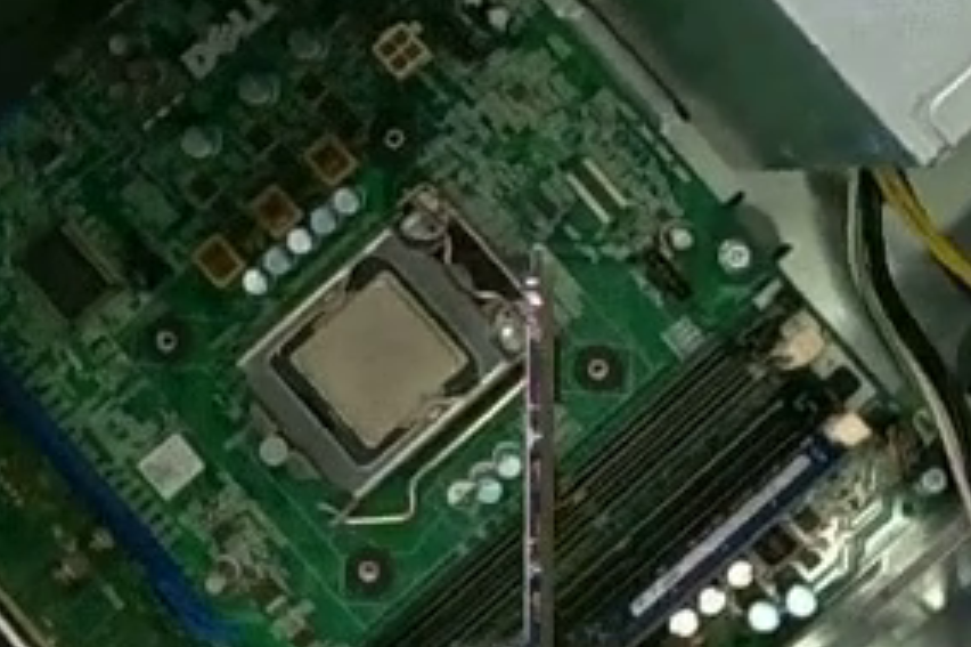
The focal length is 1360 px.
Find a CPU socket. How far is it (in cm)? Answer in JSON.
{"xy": [384, 361], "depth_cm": 32.7}
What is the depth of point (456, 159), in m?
0.332
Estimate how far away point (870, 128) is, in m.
0.198
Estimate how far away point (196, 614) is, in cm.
32.1
